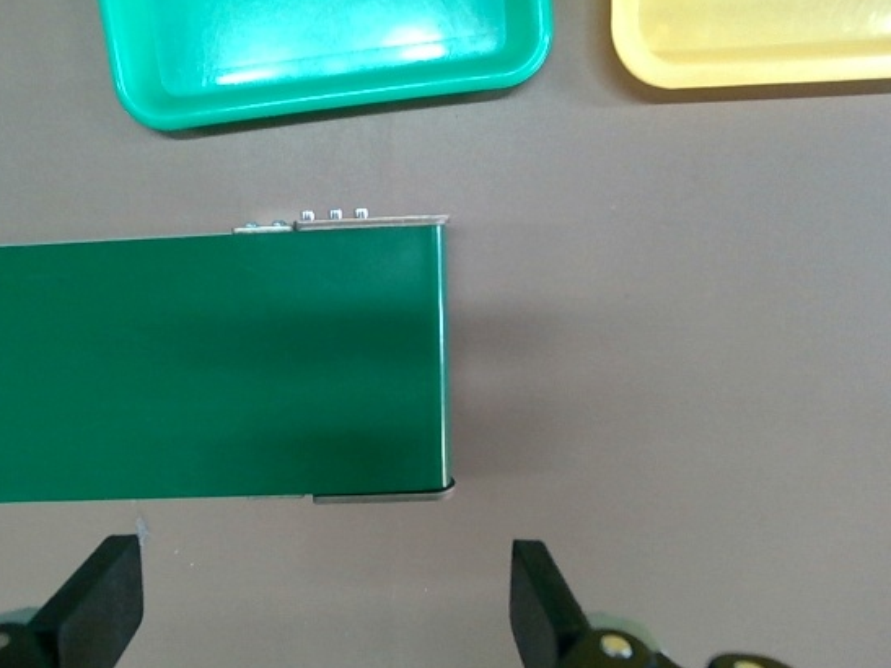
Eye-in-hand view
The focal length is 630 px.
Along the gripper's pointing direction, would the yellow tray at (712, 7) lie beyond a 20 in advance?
no
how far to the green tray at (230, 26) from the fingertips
about 0.330 m
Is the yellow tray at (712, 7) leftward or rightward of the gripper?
right
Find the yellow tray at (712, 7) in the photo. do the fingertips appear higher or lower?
lower
